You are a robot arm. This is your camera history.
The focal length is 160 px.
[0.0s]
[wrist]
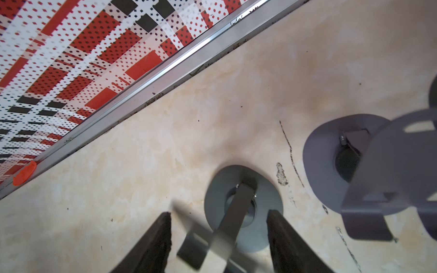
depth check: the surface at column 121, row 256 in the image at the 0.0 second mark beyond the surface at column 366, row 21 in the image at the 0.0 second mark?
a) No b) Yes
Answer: b) Yes
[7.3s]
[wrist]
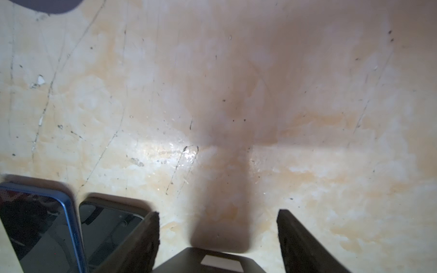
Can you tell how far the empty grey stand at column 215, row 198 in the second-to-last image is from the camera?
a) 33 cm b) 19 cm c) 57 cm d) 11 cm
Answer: b) 19 cm
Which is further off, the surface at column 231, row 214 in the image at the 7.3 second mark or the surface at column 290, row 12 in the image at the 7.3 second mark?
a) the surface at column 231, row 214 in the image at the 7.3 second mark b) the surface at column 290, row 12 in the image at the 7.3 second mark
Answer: a) the surface at column 231, row 214 in the image at the 7.3 second mark
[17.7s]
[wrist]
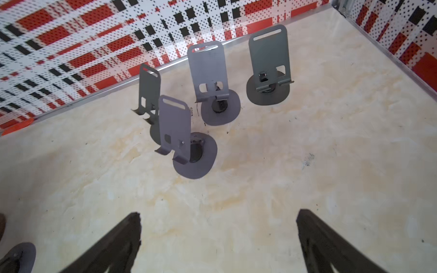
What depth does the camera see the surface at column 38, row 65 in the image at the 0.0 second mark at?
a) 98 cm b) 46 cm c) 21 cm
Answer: c) 21 cm
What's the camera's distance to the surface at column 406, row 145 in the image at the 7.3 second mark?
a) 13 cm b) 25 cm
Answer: a) 13 cm
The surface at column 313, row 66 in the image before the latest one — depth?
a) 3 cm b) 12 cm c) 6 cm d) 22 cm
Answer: b) 12 cm
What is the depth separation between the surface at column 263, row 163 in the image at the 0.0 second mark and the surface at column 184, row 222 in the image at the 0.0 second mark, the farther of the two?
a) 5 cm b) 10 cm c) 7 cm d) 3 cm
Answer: d) 3 cm
